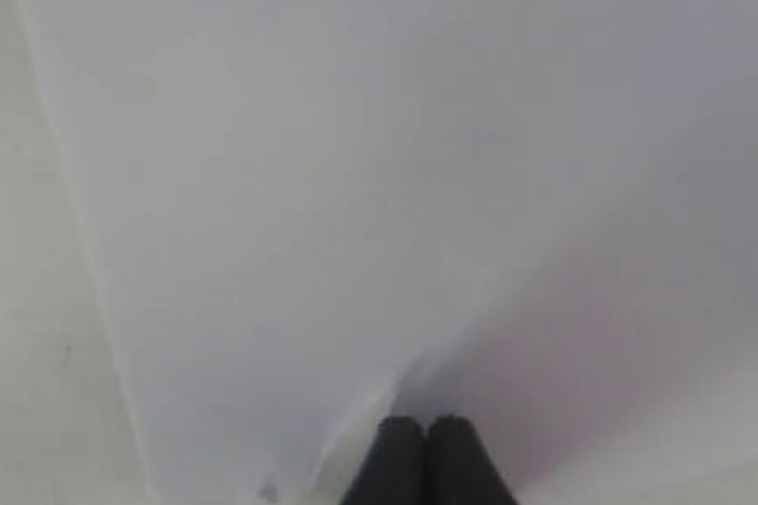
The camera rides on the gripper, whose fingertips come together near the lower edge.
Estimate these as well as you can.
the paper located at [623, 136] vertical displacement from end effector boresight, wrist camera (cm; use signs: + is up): 4.5
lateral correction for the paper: right
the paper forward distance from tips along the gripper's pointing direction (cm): 2.2
